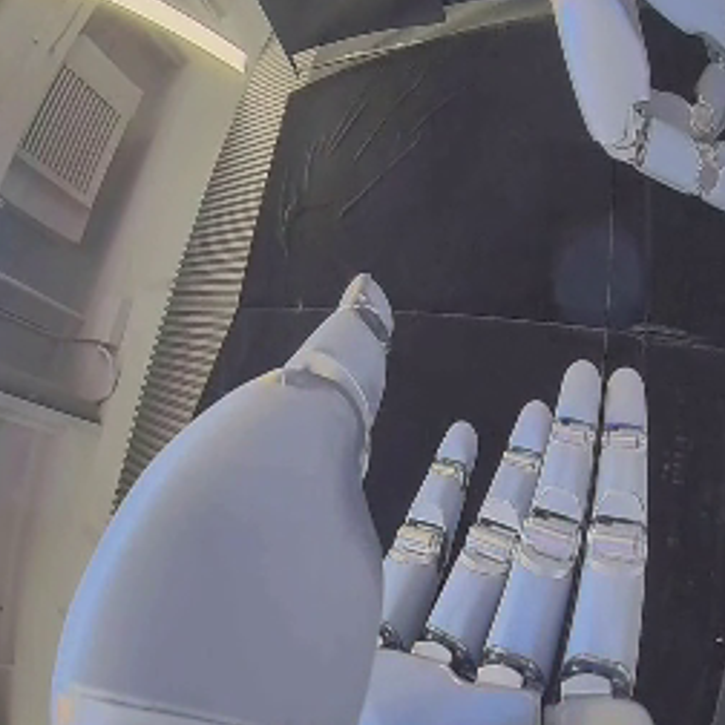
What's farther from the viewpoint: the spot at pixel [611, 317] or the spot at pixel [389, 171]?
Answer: The spot at pixel [389, 171]
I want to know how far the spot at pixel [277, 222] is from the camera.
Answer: About 135 cm
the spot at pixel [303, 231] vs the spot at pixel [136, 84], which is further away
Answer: The spot at pixel [136, 84]
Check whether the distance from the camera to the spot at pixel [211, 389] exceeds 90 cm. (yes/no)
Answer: Yes
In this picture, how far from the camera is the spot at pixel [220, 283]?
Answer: About 146 cm
